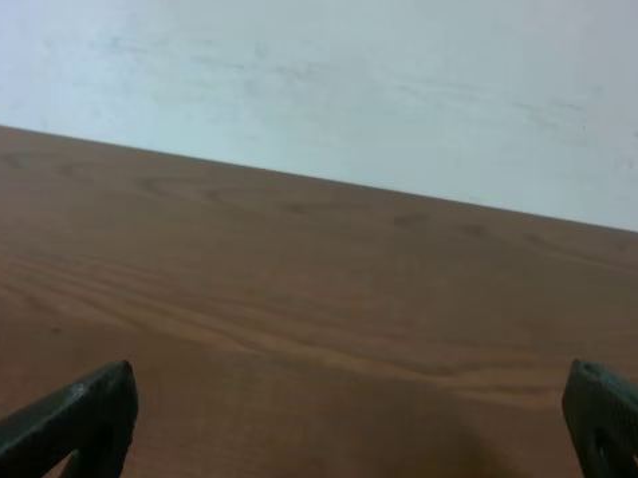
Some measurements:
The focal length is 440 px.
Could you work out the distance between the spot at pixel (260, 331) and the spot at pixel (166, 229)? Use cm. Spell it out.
Eighteen centimetres.
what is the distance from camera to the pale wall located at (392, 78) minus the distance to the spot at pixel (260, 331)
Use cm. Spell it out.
Seventeen centimetres.
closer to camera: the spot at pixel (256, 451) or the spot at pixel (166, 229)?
The spot at pixel (256, 451).
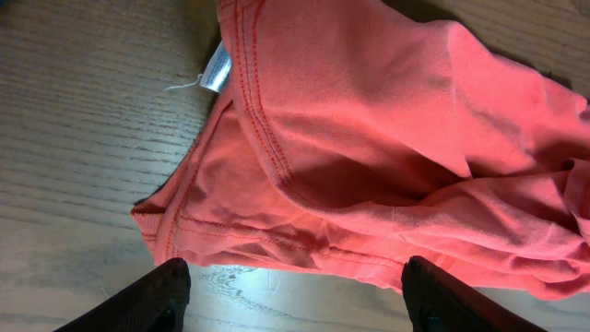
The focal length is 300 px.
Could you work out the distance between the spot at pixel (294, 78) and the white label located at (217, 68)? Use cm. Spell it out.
Four centimetres.
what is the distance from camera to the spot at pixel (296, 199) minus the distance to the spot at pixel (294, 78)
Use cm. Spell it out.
Three centimetres.
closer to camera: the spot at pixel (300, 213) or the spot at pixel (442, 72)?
The spot at pixel (442, 72).
